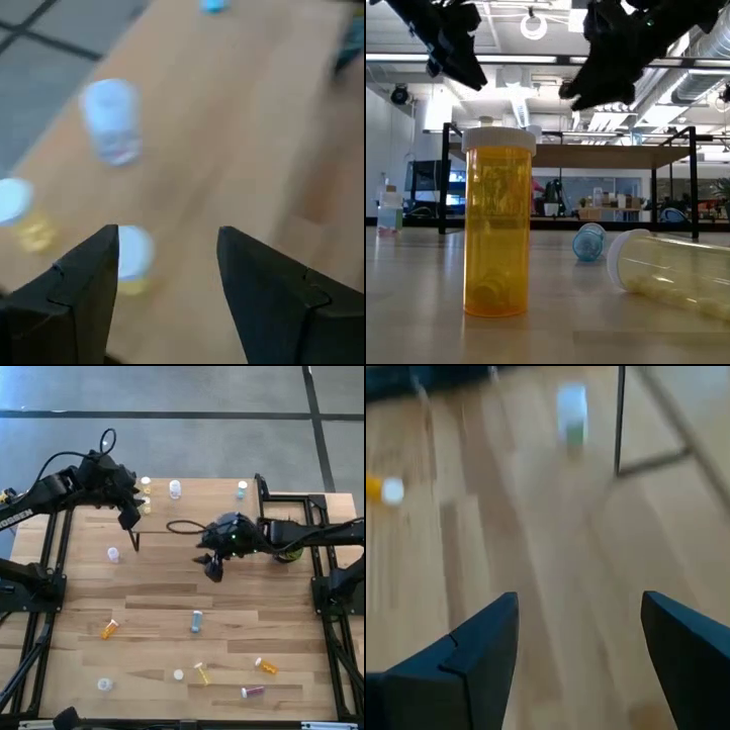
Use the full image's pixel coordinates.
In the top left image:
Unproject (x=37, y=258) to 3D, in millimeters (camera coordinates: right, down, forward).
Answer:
(-100, 52, 214)

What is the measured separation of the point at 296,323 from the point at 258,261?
18 millimetres

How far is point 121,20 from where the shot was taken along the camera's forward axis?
6.064 feet

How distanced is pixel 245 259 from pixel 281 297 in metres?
0.016

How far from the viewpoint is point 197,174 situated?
0.252 metres

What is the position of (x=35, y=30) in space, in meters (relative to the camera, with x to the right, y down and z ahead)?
(-0.846, -0.872, 1.799)

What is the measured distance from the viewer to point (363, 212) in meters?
0.407

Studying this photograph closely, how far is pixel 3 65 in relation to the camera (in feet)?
5.436

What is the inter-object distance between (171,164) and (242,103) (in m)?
0.088

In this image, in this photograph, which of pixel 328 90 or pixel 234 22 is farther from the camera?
pixel 328 90

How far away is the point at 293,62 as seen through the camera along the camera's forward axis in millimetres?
317

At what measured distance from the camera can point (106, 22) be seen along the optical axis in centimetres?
183.9

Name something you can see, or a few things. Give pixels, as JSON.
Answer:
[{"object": "clear bottle", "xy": [110, 121]}]

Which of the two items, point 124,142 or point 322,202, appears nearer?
point 124,142

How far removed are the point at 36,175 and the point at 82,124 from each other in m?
0.059

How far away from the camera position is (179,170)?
0.831ft

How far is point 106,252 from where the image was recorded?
80mm

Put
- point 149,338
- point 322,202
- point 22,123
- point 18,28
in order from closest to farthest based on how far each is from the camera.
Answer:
point 149,338 < point 322,202 < point 22,123 < point 18,28
